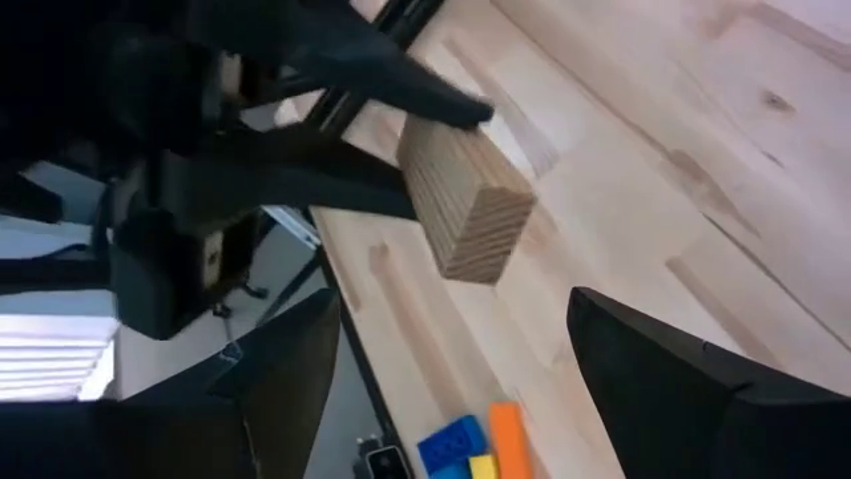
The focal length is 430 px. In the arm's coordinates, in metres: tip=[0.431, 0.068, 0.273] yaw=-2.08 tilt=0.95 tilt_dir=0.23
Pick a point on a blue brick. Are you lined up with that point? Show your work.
Blue brick: at (456, 443)
Spot straight below the gripper: (708, 345)
Gap right in the picture ≈ -0.207 m
Gap up in the picture ≈ -0.081 m
Picture right, in the arm's axes = (cos(yaw), sin(yaw)) = (cos(-2.08), sin(-2.08)) = (-0.487, -0.873)
Picture up, in the arm's axes = (-sin(yaw), cos(yaw)) = (0.873, -0.487)
Move = gap right × picture right + gap up × picture up = -0.207 × (-0.487, -0.873) + (-0.081) × (0.873, -0.487) = (0.030, 0.220) m
Target = tip + move = (0.431, 0.068) + (0.030, 0.220) = (0.461, 0.288) m
Length of the move = √(0.030² + 0.220²) = 0.222 m
Lined up (within 0.02 m)? 0.222 ≥ 0.02, so no
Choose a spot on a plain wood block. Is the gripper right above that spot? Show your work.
Plain wood block: at (471, 192)
Spot straight below the gripper: (708, 345)
Gap right in the picture ≈ 0.019 m (measured in the arm's xy plane; from this camera angle, the point appears left of the landing spot)
Gap up in the picture ≈ 0.021 m
Picture right, in the arm's axes = (cos(yaw), sin(yaw)) = (cos(-2.08), sin(-2.08)) = (-0.487, -0.873)
Picture up, in the arm's axes = (-sin(yaw), cos(yaw)) = (0.873, -0.487)
Move = gap right × picture right + gap up × picture up = 0.019 × (-0.487, -0.873) + 0.021 × (0.873, -0.487) = (0.009, -0.027) m
Target = tip + move = (0.431, 0.068) + (0.009, -0.027) = (0.440, 0.041) m
Length of the move = √(0.009² + (-0.027)²) = 0.028 m
Lined up (within 0.02 m)? 0.028 ≥ 0.02, so no
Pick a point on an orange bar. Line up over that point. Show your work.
Orange bar: at (507, 419)
Spot straight below the gripper: (708, 345)
Gap right in the picture ≈ -0.158 m
Gap up in the picture ≈ -0.059 m
Picture right, in the arm's axes = (cos(yaw), sin(yaw)) = (cos(-2.08), sin(-2.08)) = (-0.487, -0.873)
Picture up, in the arm's axes = (-sin(yaw), cos(yaw)) = (0.873, -0.487)
Move = gap right × picture right + gap up × picture up = -0.158 × (-0.487, -0.873) + (-0.059) × (0.873, -0.487) = (0.025, 0.167) m
Target = tip + move = (0.431, 0.068) + (0.025, 0.167) = (0.456, 0.235) m
Length of the move = √(0.025² + 0.167²) = 0.169 m
Lined up to begin with (within 0.02 m)? 0.169 ≥ 0.02, so no
